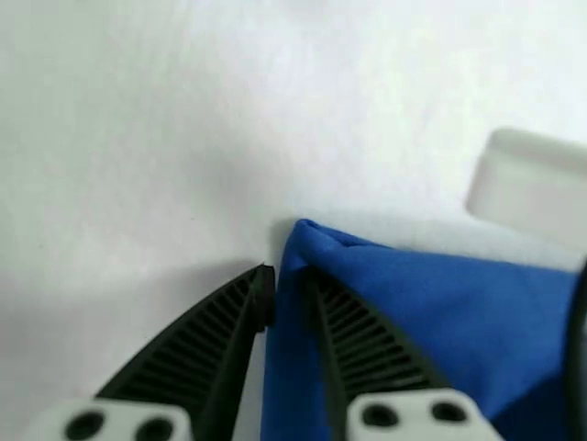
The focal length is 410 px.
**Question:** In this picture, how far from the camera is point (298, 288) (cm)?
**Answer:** approximately 12.7 centimeters

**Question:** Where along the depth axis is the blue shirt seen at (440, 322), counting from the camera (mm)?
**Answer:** approximately 134 millimeters

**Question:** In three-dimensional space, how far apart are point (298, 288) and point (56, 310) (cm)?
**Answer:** approximately 7.4 centimeters

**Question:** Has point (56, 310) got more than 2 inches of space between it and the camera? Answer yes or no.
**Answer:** yes

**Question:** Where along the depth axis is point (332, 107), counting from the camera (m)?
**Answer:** approximately 0.117 meters

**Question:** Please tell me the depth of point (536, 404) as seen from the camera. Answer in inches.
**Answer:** approximately 5.5 inches

